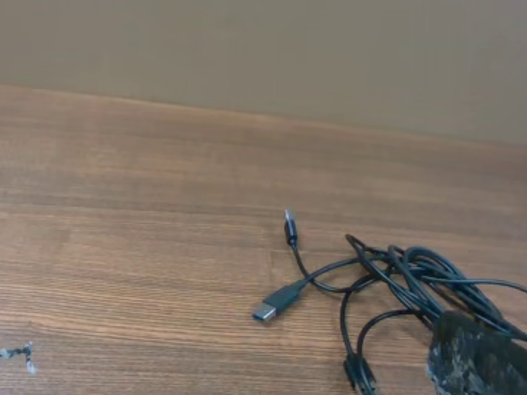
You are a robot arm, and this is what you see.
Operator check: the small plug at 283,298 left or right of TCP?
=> right
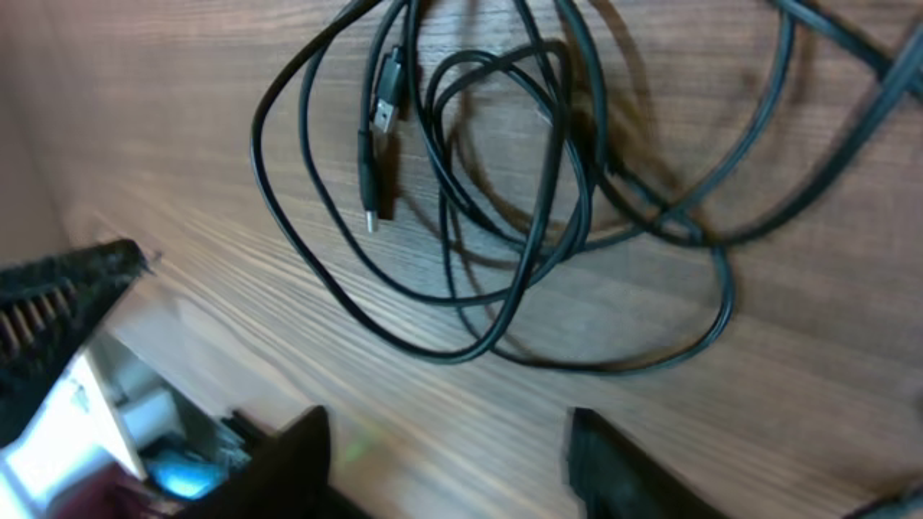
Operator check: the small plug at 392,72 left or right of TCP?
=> left
